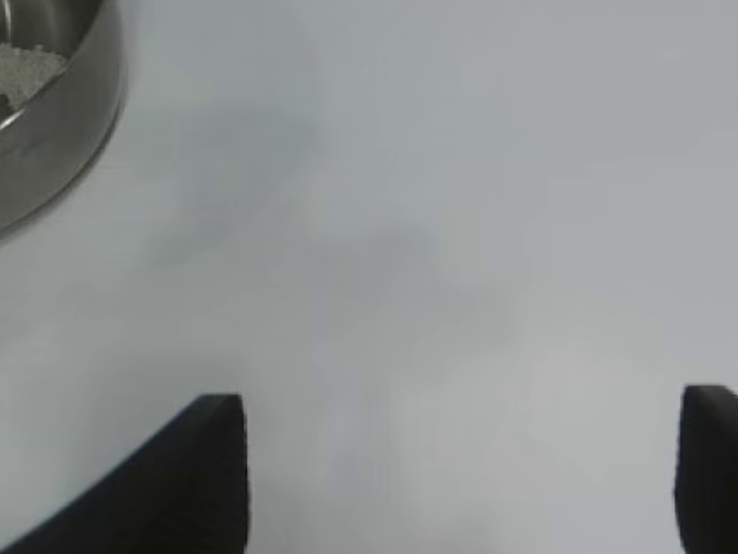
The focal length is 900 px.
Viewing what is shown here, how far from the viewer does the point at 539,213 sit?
39.5cm

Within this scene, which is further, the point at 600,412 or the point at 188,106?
the point at 188,106

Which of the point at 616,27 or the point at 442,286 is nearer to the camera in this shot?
the point at 442,286

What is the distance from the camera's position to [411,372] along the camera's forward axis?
35.6 centimetres

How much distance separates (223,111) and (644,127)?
206mm

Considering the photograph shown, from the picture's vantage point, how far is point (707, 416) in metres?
0.106

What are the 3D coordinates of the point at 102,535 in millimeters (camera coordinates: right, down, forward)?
(-24, 24, 88)

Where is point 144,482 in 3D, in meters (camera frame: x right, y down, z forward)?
(-0.023, 0.021, 0.097)

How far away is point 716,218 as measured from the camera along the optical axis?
0.383m

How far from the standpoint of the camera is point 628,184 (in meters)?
0.399

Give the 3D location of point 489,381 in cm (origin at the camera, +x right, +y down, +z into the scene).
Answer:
(4.7, 4.1, 35.0)

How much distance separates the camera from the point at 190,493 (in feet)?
0.333

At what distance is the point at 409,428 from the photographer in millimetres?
342

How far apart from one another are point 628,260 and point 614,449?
8.7 cm

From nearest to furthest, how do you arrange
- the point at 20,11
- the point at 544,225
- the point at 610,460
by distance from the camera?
the point at 610,460
the point at 544,225
the point at 20,11

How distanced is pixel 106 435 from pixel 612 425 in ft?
0.624

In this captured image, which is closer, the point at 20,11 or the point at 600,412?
the point at 600,412

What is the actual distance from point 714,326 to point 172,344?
218 millimetres

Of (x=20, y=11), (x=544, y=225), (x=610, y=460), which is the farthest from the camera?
(x=20, y=11)

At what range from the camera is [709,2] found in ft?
1.526

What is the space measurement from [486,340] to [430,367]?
0.083 ft

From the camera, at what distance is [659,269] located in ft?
1.219

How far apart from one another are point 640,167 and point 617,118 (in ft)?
0.106
